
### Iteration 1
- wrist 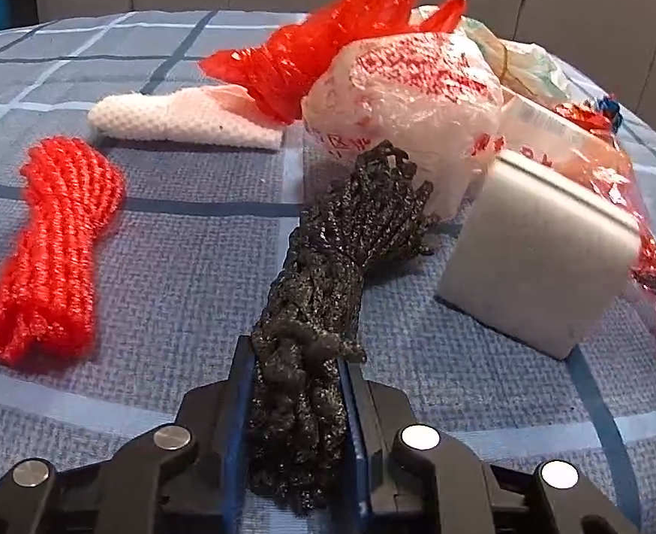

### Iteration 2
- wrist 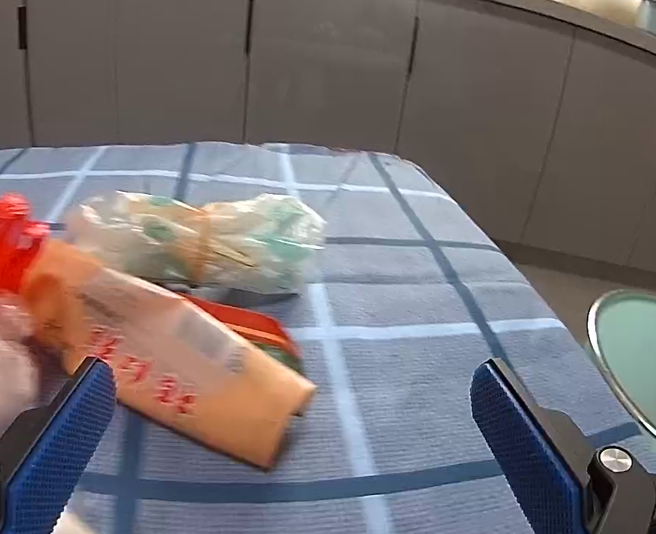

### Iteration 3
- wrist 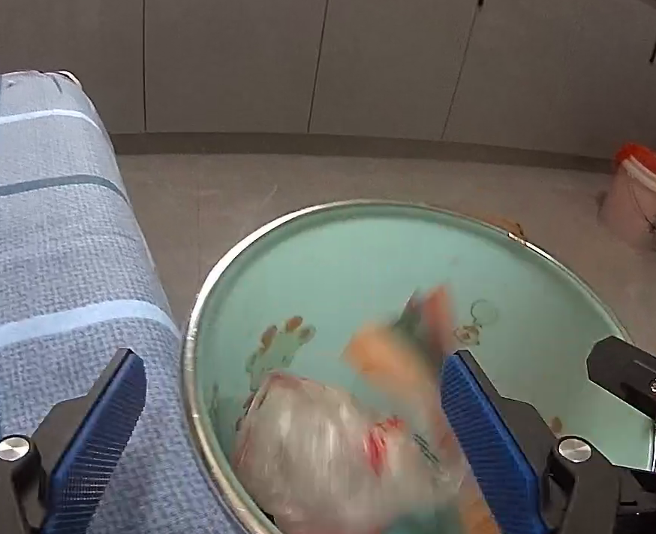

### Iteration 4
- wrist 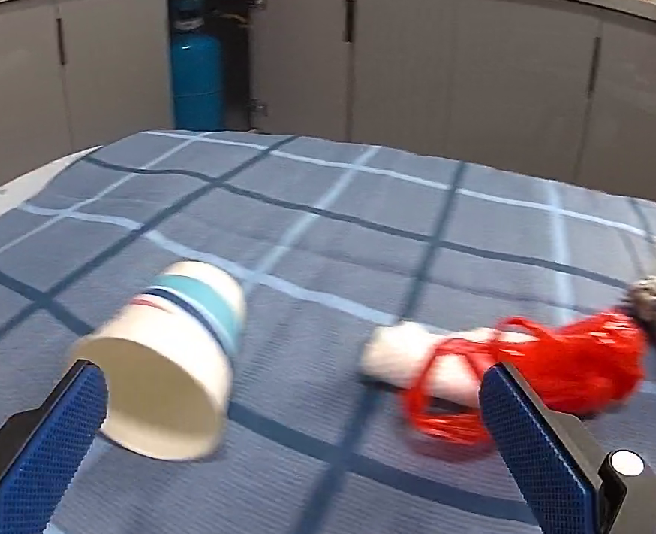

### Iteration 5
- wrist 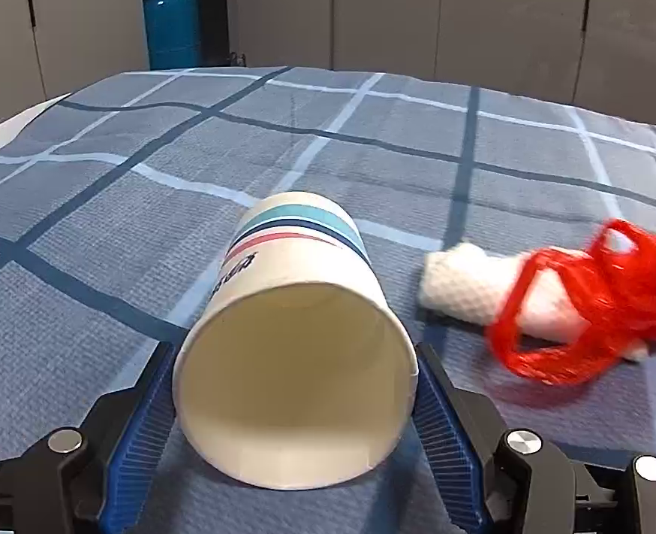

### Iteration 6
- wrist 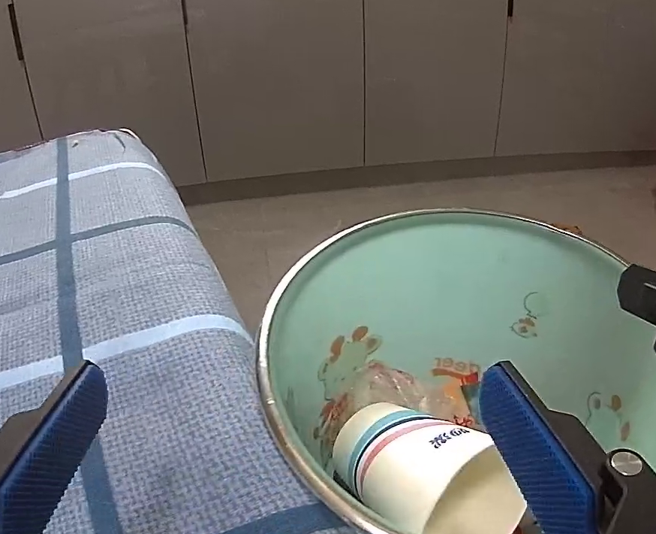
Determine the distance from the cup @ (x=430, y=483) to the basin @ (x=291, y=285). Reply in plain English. Around 114 mm.
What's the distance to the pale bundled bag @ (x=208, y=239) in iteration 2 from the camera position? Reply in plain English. Somewhere near 253 mm.
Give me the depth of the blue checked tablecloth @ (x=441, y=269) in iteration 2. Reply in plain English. 351 mm, roughly.
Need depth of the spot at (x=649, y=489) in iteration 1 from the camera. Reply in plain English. Maybe 112 mm.
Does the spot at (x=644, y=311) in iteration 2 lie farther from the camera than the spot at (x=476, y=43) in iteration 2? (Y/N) N.
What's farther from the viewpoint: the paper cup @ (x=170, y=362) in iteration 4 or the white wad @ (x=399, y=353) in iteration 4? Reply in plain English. The white wad is the farther one.
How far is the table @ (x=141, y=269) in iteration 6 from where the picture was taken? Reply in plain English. 236 mm.
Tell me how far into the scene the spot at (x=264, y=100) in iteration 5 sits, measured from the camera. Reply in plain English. Close to 395 mm.
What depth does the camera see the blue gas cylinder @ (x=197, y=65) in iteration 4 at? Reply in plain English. 1625 mm, roughly.
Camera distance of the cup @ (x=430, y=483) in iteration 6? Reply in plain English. Approximately 160 mm.
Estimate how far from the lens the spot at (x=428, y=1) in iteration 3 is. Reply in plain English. Looks like 1005 mm.
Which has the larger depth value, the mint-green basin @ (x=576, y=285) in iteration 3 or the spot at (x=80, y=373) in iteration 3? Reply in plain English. I'd go with the mint-green basin @ (x=576, y=285) in iteration 3.
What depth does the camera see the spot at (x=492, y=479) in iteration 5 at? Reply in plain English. The spot at (x=492, y=479) in iteration 5 sits about 73 mm away.
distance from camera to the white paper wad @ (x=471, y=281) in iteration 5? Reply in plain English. 183 mm or so.
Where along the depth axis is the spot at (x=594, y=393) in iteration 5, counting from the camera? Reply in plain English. I'd estimate 160 mm.
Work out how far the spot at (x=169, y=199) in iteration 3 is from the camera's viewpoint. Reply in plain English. 1040 mm or so.
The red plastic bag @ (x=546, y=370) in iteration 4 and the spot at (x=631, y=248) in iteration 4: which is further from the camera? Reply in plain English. That's the spot at (x=631, y=248) in iteration 4.
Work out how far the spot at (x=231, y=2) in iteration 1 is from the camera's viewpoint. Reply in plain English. Estimated at 1241 mm.
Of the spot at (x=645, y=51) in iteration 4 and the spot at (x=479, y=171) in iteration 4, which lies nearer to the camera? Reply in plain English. That's the spot at (x=479, y=171) in iteration 4.
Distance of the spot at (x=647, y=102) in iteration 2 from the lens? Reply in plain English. 1020 mm from the camera.
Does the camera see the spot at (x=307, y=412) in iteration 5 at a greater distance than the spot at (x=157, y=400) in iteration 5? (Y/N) Y.
